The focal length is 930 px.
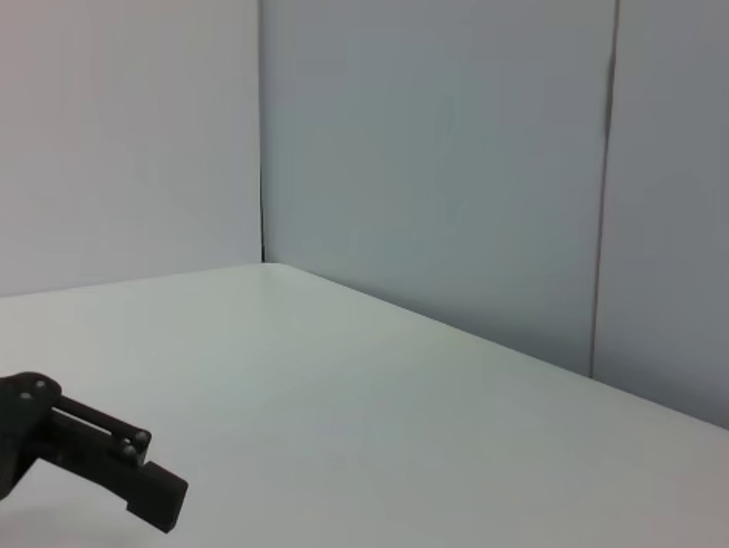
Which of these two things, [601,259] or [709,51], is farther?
[601,259]

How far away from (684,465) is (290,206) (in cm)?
49.2

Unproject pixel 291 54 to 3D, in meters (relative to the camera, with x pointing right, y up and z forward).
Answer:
(-0.065, 0.195, 0.841)

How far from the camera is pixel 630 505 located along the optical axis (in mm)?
437

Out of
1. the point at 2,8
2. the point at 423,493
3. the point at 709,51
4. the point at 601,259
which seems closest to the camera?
the point at 423,493

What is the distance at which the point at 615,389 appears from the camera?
58.0 cm

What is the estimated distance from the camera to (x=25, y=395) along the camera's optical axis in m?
0.335

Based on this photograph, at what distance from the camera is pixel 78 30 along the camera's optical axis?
2.526 ft

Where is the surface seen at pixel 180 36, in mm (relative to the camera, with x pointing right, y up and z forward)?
(-160, 206, 821)

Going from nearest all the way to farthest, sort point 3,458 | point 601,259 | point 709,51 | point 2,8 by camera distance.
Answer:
point 3,458 → point 709,51 → point 601,259 → point 2,8

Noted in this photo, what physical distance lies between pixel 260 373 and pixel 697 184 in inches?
11.51

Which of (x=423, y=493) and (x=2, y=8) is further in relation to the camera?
(x=2, y=8)

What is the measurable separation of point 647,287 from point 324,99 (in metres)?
0.345

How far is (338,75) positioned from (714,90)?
0.341 m

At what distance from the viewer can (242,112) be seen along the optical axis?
0.871 metres

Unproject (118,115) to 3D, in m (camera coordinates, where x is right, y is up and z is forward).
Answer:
(-0.209, 0.135, 0.802)

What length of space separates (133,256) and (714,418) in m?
0.506

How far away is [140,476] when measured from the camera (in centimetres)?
34.8

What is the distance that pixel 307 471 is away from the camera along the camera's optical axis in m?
0.466

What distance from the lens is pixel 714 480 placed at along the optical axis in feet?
1.519

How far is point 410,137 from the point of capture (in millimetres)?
741

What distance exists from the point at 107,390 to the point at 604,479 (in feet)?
0.977

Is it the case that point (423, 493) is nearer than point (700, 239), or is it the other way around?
point (423, 493)
